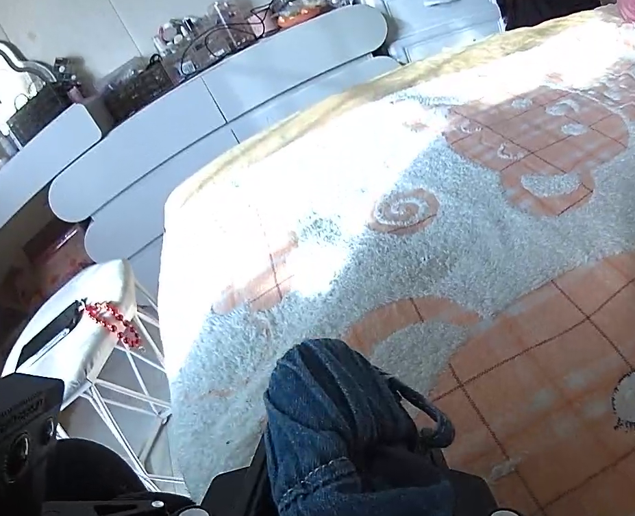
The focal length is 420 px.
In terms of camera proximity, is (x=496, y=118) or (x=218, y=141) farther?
(x=218, y=141)

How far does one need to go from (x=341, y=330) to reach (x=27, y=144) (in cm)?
125.8

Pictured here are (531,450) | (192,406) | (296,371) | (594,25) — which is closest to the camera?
(296,371)

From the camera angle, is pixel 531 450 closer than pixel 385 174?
Yes

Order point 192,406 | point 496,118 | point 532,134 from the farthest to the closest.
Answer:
1. point 496,118
2. point 532,134
3. point 192,406

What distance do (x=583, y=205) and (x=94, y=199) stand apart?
4.281ft

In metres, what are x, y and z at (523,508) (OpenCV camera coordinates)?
(0.086, 0.102, 0.138)

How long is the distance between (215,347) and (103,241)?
1151 millimetres

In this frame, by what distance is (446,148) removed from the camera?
1.266ft

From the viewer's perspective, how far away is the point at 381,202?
0.362 m

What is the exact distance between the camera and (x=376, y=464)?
0.102 metres

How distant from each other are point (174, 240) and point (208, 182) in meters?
0.121

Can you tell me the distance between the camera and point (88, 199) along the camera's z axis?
1.188 meters

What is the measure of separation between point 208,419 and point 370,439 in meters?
0.192

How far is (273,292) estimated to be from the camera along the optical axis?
325mm

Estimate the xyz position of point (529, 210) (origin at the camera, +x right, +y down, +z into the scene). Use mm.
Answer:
(152, -40, 277)

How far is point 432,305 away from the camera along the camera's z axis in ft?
0.812

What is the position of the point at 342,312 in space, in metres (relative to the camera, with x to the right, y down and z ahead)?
(0.016, 0.035, 0.272)

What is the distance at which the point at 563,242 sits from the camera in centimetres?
24.1

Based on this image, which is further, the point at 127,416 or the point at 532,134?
the point at 127,416

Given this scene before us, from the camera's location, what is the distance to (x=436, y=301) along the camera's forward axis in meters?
0.250

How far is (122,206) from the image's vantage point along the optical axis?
1.242 metres

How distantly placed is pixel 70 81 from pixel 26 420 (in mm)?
1560
